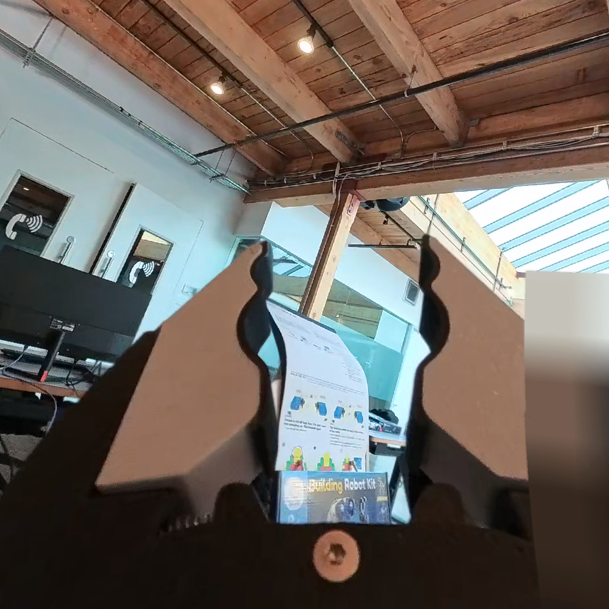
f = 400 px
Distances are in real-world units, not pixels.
So how far is the spot at (65,44) from the spot at (355,173)? about 3.02 meters
Is it the spot at (502,173) or the spot at (48,150) that's farther from the camera? the spot at (48,150)
In terms of depth, which comes first from the camera: the spot at (599,176) or the spot at (355,173)? the spot at (599,176)
For this image, determine the depth of the spot at (446,130). about 3.02 meters
Checking: how far is the spot at (417,120) from my camera right now? about 3.44 meters
